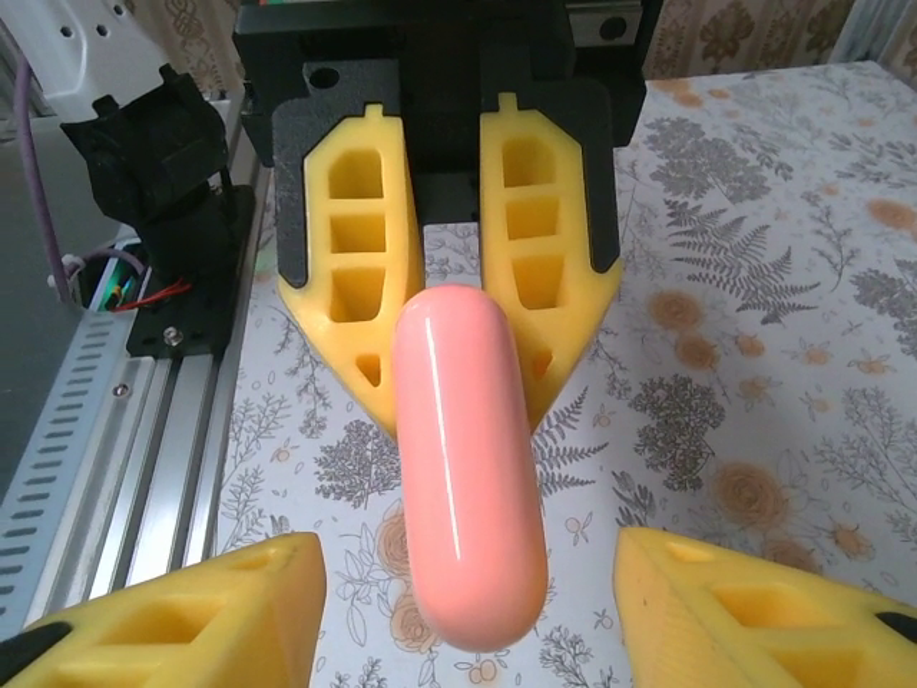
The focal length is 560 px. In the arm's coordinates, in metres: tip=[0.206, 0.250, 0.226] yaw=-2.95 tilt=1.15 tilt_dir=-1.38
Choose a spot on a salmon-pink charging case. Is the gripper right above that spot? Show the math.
Salmon-pink charging case: at (469, 480)
Where the gripper would land: (469, 556)
Gap right in the picture ≈ 0.000 m
Gap up in the picture ≈ 0.003 m
Picture right, in the arm's axes = (cos(yaw), sin(yaw)) = (cos(-2.95), sin(-2.95)) = (-0.982, -0.190)
Picture up, in the arm's axes = (-sin(yaw), cos(yaw)) = (0.190, -0.982)
Move = gap right · picture right + gap up · picture up = 0.000 · (-0.982, -0.190) + 0.003 · (0.190, -0.982) = (0.001, -0.003) m
Goal = tip + move = (0.206, 0.250) + (0.001, -0.003) = (0.207, 0.247) m
Distance to move = √(0.001² + (-0.003)²) = 0.003 m
Lined up (within 0.02 m)? 0.003 < 0.02, so yes
